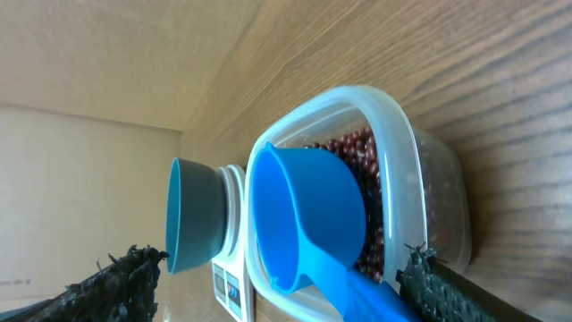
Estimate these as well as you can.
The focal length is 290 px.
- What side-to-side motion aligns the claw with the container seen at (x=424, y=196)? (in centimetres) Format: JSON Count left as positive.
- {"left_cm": -5.1}
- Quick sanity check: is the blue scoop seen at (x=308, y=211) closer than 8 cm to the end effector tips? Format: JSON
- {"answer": true}
